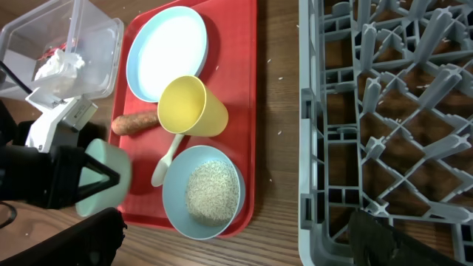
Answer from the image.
Prompt: How much left-right adjustment before the fingers are lined up with the grey rack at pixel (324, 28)?
Response: Right by 11.6cm

Prompt: Depth estimate for the yellow cup, please.
Response: 35.2cm

Prompt: How far past the fingertips, in the pointing direction, is the grey rack?
Response: 27.0cm

Prompt: Are my fingertips within 70cm of the red tray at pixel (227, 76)? Return a boolean.
Response: True

Prompt: Is the yellow cup leftward or rightward of the gripper?
Response: Left

